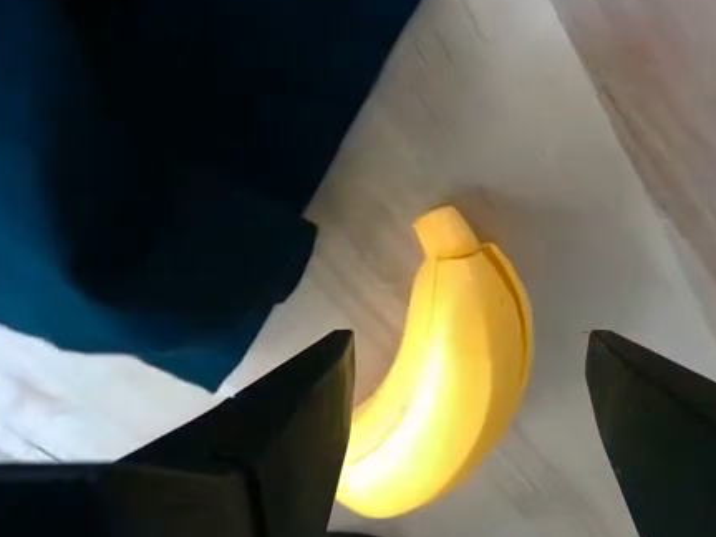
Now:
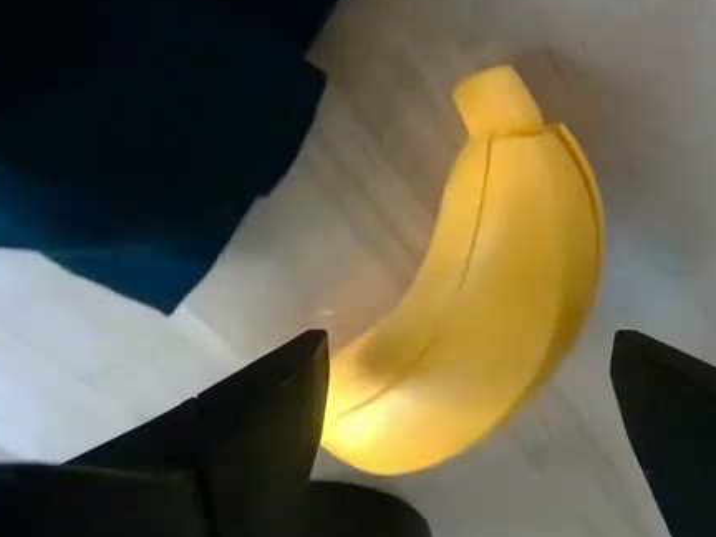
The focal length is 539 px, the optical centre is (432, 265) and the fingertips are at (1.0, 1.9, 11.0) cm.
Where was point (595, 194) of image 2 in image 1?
[520, 293]
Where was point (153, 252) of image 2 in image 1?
[201, 347]
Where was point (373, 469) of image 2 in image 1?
[374, 514]
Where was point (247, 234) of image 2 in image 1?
[271, 330]
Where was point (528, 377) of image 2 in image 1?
[481, 422]
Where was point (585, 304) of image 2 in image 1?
[519, 375]
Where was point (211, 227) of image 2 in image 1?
[241, 327]
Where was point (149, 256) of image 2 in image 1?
[199, 349]
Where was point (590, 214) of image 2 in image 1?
[516, 309]
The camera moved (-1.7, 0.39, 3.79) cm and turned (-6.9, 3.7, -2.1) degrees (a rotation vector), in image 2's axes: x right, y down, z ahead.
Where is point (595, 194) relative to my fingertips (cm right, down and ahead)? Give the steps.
In image 1: (520, 293)
Lens distortion: small
Without the rotation = (520, 293) rotated by (6.9, -3.7, 2.1) degrees = (485, 231)
Parallax in x = 485 - 595 = -110 px
Pixels from centre = 485 - 432 = 53 px
Depth = (focal length * move right - pixels from centre * move ahead) / parallax = (539 * (-1.7) - 53 * 3.79) / (-110) = (-916.3 - 200.87) / (-110) = -1117.17 / (-110) = 10.2 cm
Right of the camera = (x - centre x) * depth / focal length = (595 - 432) * 10.2 / 539 = 3.1 cm
Down from the camera = (y - centre y) * depth / focal length = (194 - 265) * 10.2 / 539 = -1.3 cm
From the fingertips = (right, down, depth) - fingertips = (3.1, -1.3, 10.2) - (1.0, 1.9, 11.0) = (2.1, -3.2, -0.8) cm
Between the fingers? no
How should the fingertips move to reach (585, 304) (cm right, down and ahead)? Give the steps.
In image 1: (519, 375)
Lens distortion: small
Without the rotation = (519, 375) rotated by (6.9, -3.7, 2.1) degrees = (480, 310)
Parallax in x = 480 - 585 = -105 px
Pixels from centre = 480 - 432 = 48 px
Depth = (focal length * move right - pixels from centre * move ahead) / parallax = (539 * (-1.7) - 48 * 3.79) / (-105) = (-916.3 - 181.92) / (-105) = -1098.22 / (-105) = 10.5 cm
Right of the camera = (x - centre x) * depth / focal length = (585 - 432) * 10.5 / 539 = 3.0 cm
Down from the camera = (y - centre y) * depth / focal length = (304 - 265) * 10.5 / 539 = 0.8 cm
From the fingertips = (right, down, depth) - fingertips = (3.0, 0.8, 10.5) - (1.0, 1.9, 11.0) = (2.0, -1.1, -0.5) cm
Between the fingers? maybe
